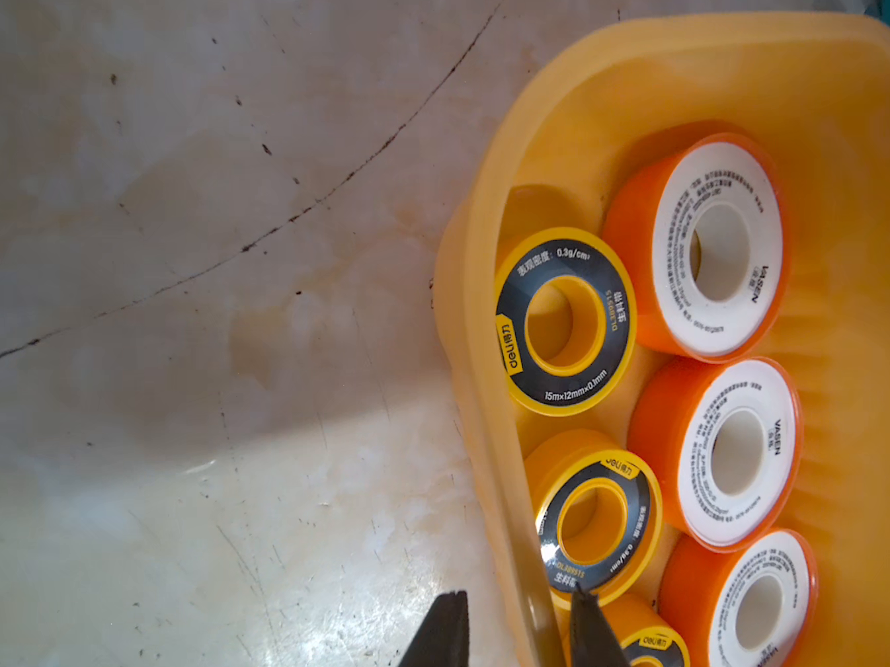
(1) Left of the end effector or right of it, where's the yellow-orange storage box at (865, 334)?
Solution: Right
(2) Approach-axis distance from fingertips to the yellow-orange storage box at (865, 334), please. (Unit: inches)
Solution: 3.6 in
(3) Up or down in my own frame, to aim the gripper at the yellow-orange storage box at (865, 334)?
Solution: Up
